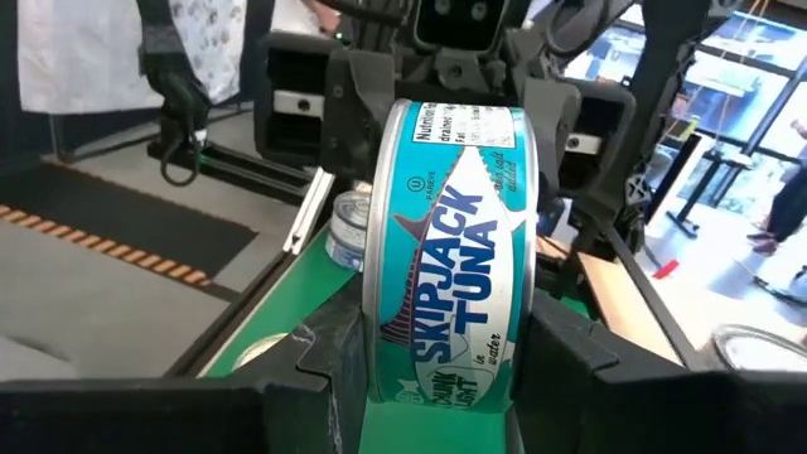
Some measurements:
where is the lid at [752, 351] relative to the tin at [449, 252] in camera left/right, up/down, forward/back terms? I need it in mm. Right: 154 millimeters, down: 54 millimeters, forward: 108 millimeters.
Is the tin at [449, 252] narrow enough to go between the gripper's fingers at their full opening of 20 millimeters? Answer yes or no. No.
